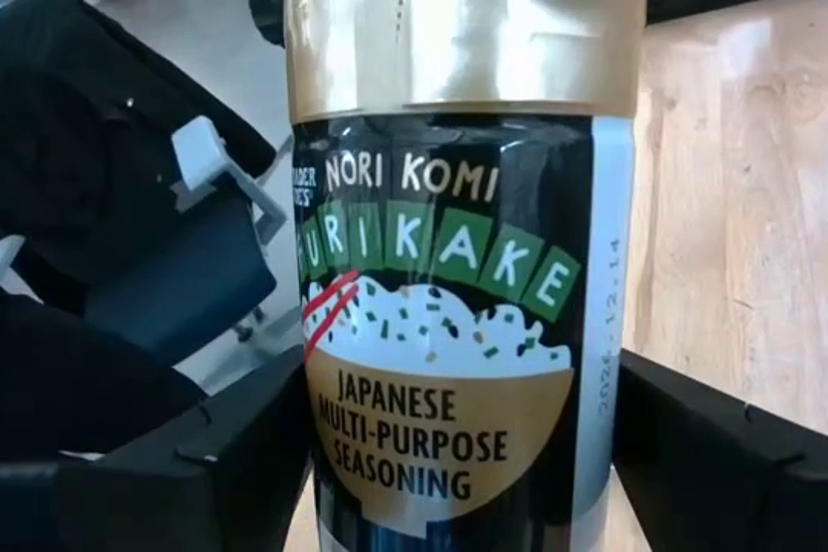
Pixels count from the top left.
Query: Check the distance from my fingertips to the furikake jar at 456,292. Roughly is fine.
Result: 5 centimetres.
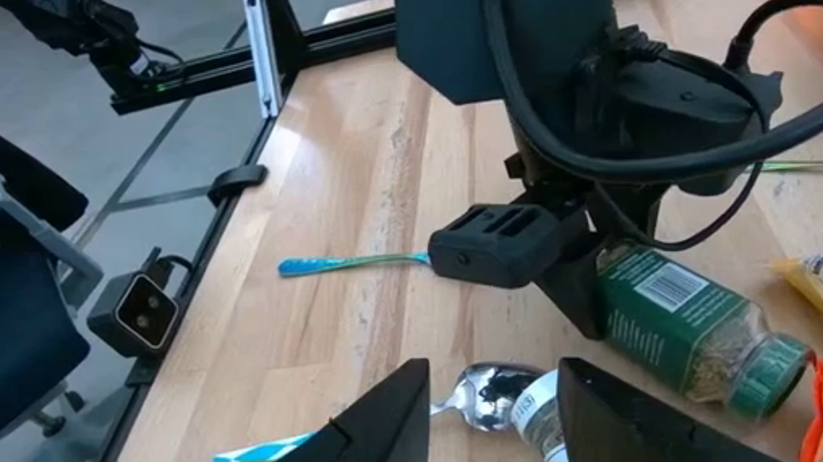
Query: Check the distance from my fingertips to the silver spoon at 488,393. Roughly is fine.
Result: 17 centimetres.
